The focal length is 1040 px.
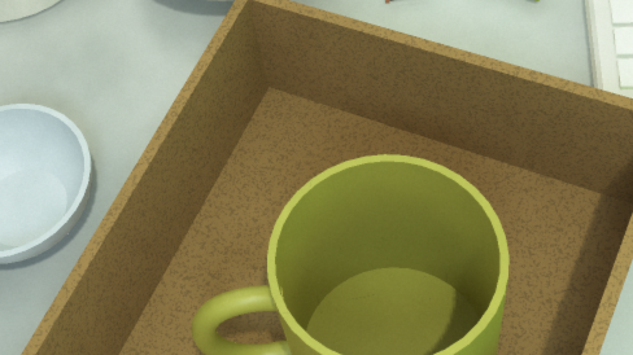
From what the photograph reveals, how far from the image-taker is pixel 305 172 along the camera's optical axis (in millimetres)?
514

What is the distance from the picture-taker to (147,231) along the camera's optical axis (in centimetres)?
46.0

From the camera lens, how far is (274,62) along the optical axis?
1.702ft

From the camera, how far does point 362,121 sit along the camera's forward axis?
52.6 cm

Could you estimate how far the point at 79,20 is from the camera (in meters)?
0.58

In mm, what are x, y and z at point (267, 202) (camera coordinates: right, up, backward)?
(-24, -12, -507)

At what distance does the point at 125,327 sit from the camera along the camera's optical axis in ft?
1.55

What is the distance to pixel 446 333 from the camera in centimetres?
46.1

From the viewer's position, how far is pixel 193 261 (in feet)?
1.62

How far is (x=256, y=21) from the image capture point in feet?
1.62
